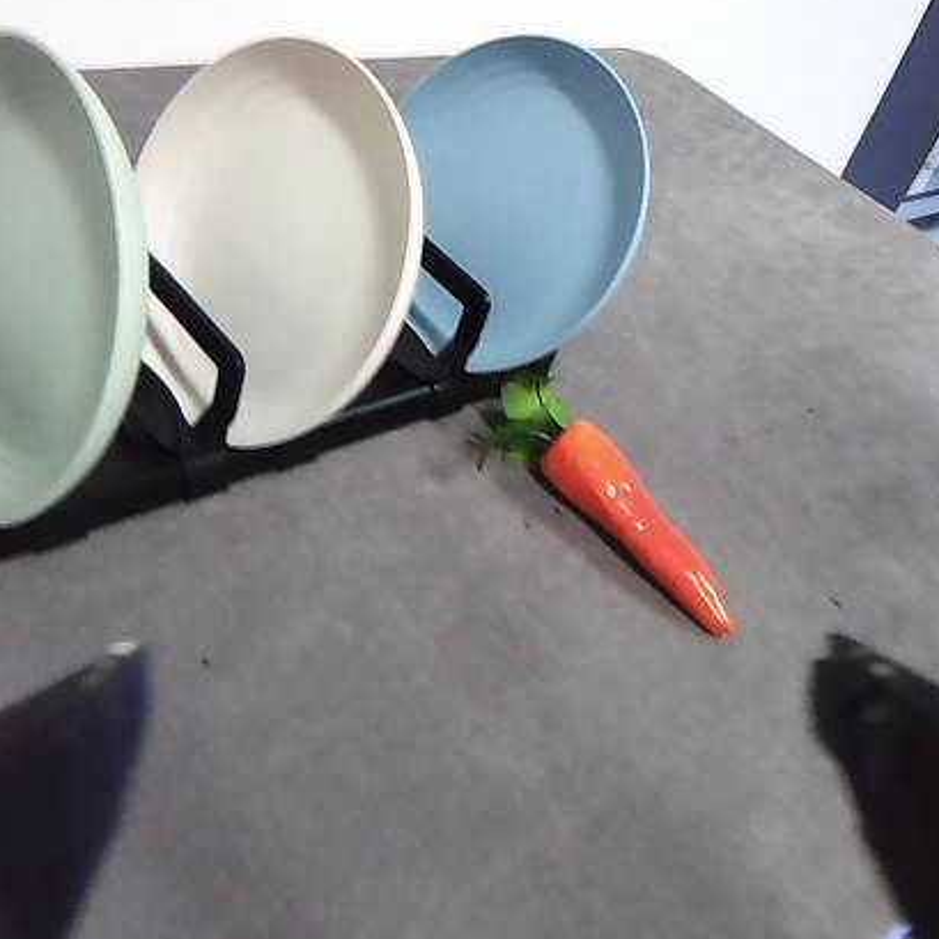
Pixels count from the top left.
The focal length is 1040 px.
Input: Tell me whether the jaws would still fall short of the glossy orange carrot at x=575, y=455 once pushed 40 in along their axis. Reply YES or NO.
Output: NO.
Input: For the next grasp on the glossy orange carrot at x=575, y=455, shift left or shift right?
Output: Should be right.
